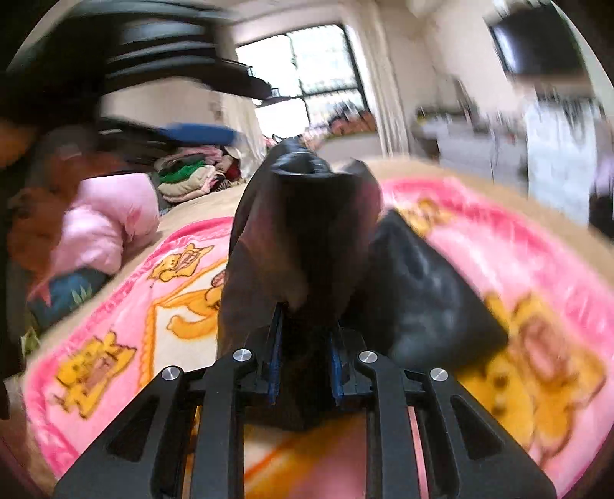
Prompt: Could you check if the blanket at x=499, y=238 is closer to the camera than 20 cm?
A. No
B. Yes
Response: A.

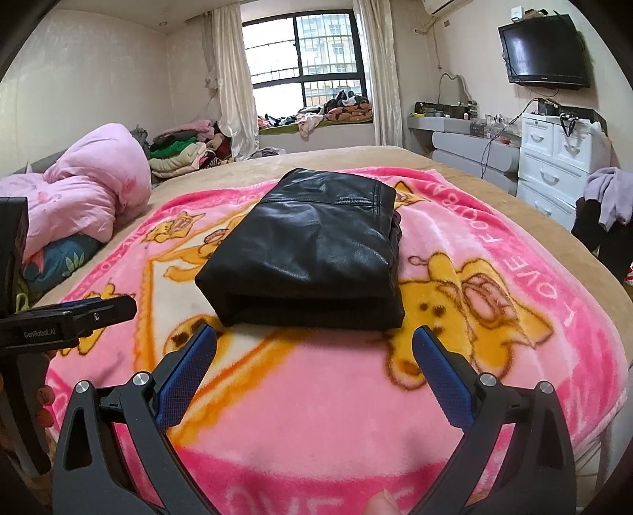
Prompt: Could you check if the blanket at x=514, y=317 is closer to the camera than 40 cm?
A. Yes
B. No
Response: A.

